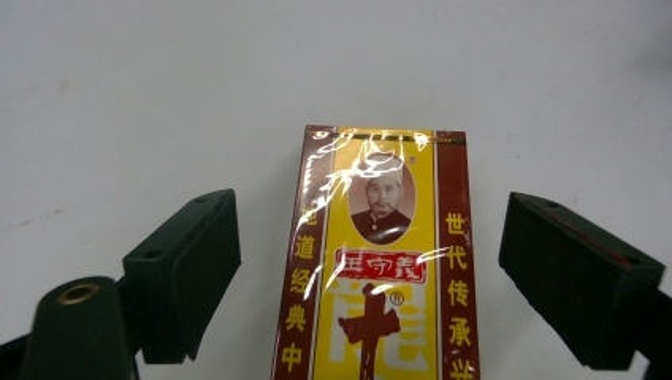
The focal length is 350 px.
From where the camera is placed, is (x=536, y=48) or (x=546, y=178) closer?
(x=546, y=178)

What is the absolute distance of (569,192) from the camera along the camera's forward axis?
0.14m

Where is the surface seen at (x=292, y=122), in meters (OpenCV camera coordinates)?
(-0.020, -0.031, 0.158)

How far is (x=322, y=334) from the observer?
0.10 metres

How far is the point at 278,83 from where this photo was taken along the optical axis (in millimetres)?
167

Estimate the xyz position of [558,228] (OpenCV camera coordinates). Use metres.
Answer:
(0.049, 0.008, 0.075)

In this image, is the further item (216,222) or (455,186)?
(455,186)

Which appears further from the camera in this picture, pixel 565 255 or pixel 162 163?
pixel 162 163

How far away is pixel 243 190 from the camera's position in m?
0.15

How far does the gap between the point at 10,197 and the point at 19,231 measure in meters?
0.02

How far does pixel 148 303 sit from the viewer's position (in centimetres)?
6.4

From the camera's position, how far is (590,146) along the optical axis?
14.4 centimetres

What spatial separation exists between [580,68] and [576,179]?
5.8cm

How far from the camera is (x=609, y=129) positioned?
0.15 m

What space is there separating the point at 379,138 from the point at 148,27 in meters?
0.15

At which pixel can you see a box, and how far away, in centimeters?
[379, 262], 10.8 centimeters

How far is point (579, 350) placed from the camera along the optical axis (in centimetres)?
7.1

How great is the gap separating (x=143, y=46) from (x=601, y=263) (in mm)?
212
